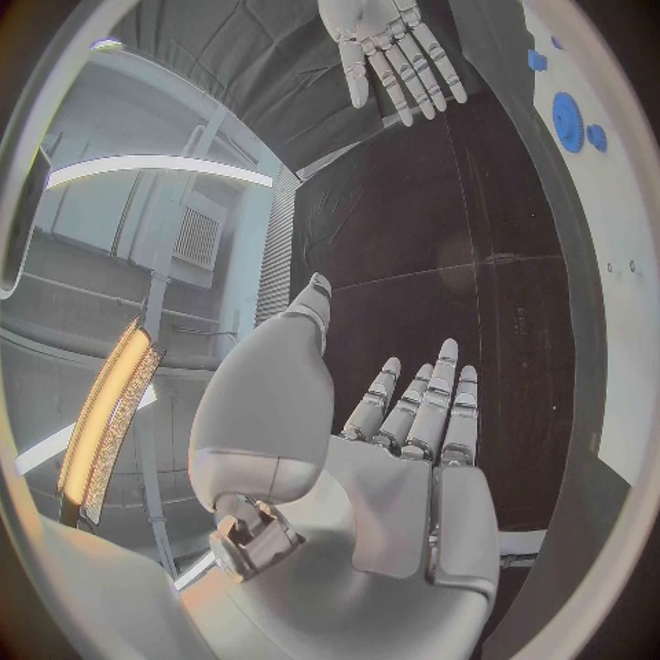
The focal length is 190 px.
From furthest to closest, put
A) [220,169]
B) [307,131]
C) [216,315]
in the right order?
[216,315], [220,169], [307,131]

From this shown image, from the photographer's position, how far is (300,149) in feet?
3.506

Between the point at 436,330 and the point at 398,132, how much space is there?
3.028 ft

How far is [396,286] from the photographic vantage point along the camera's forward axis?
75.1 centimetres

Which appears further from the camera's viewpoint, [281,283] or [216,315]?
[216,315]

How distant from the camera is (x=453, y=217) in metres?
0.605

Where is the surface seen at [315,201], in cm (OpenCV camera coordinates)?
(-11.5, -70.0, 112.5)

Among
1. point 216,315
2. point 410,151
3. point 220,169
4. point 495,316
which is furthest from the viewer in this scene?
point 216,315

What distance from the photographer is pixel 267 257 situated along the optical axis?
5.142ft

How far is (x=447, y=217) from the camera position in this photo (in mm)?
619

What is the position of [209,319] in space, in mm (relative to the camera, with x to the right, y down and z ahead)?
(-1520, -125, 2008)

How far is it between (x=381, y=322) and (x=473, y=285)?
39.2cm

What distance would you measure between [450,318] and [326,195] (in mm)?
930

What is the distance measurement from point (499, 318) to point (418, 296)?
0.318m

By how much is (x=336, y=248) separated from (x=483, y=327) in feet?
2.518

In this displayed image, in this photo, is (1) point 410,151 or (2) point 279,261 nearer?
(1) point 410,151

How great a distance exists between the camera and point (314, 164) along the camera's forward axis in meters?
1.215

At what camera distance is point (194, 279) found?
68.36 inches

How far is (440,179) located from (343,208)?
0.537m

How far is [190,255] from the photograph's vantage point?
1.635 m

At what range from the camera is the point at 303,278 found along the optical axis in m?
1.130

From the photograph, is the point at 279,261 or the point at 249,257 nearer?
the point at 279,261

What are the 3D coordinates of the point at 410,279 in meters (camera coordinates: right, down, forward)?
(0.320, -0.173, 0.716)
